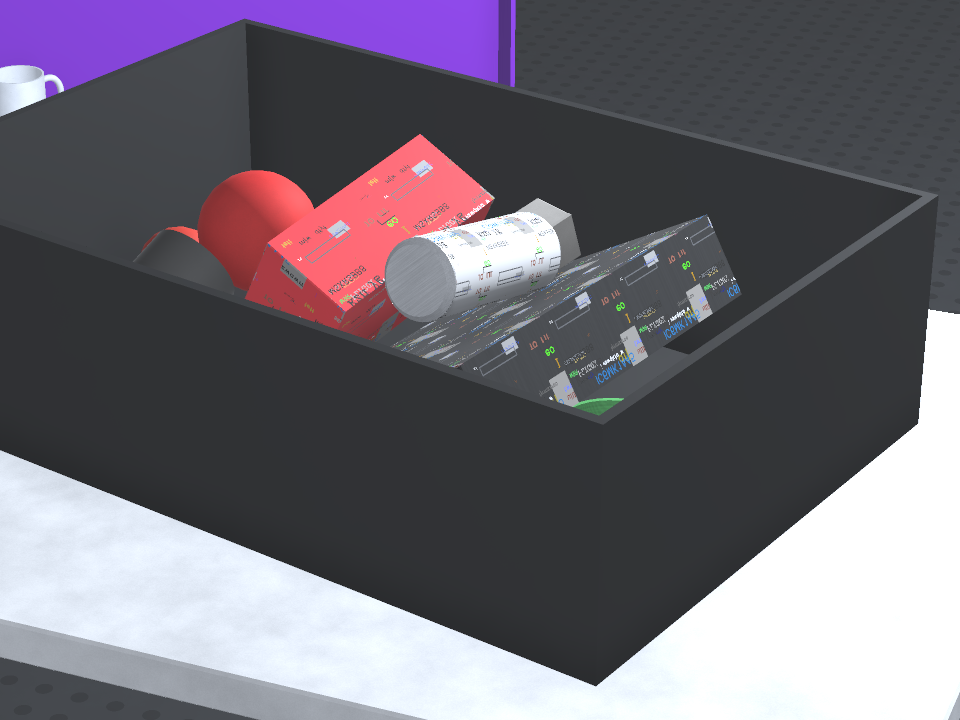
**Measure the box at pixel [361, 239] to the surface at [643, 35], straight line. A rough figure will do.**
About 2.8 meters.

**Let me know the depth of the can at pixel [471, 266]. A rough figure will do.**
About 1.6 meters.

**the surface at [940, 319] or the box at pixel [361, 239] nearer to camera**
The box at pixel [361, 239].

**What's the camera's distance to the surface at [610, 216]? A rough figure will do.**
About 1.8 meters.

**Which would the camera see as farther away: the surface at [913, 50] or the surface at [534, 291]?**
The surface at [913, 50].

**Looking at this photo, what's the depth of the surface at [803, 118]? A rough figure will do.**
About 4.1 meters.

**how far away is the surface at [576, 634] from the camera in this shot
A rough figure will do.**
About 1.5 meters.

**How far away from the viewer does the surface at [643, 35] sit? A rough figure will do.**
About 4.4 meters.

